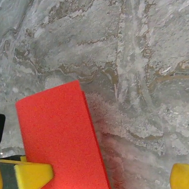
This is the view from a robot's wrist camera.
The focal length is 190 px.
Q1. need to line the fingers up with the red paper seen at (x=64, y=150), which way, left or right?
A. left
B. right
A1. A.

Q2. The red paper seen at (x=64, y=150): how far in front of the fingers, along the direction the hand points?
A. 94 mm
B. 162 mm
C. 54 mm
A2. A.

